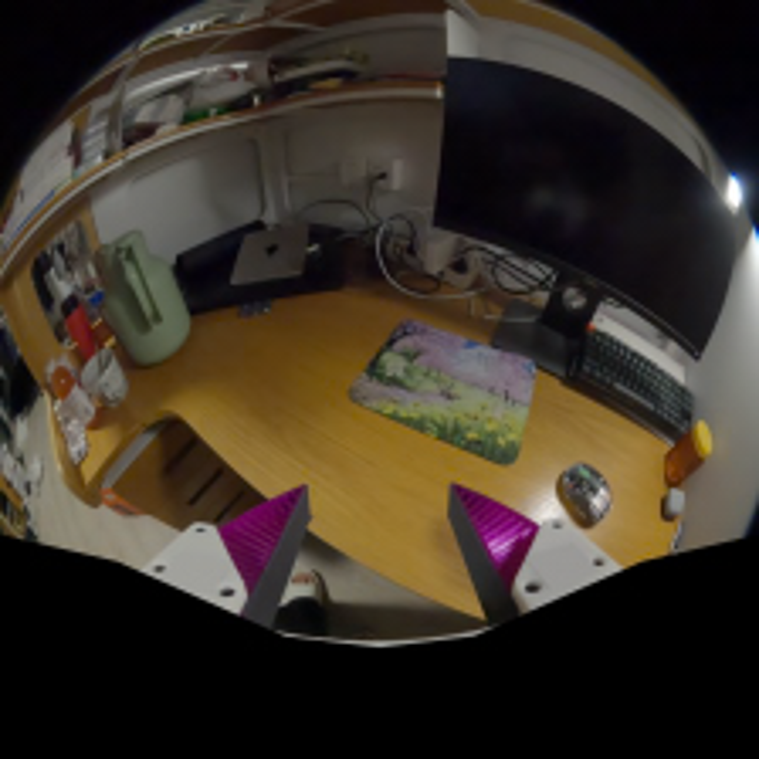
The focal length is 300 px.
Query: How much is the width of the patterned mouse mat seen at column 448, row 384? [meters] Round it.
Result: 0.27
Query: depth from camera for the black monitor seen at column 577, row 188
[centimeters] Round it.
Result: 27
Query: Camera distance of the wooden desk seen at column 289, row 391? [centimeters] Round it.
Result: 45
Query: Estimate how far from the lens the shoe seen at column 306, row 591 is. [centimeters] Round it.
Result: 78
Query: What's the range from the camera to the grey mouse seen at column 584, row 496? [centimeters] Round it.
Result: 30
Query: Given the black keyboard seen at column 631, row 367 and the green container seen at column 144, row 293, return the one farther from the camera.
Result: black keyboard
